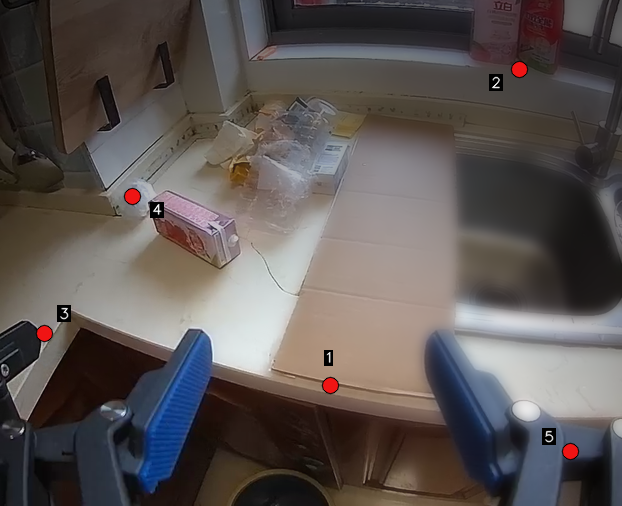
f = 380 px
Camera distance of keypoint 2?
0.565 m.

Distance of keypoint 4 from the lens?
0.516 m.

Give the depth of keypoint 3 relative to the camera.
0.396 m.

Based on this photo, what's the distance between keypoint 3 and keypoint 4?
0.240 m.

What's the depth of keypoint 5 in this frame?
0.064 m.

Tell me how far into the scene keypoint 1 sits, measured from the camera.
0.329 m.

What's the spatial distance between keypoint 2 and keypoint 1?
0.638 m.

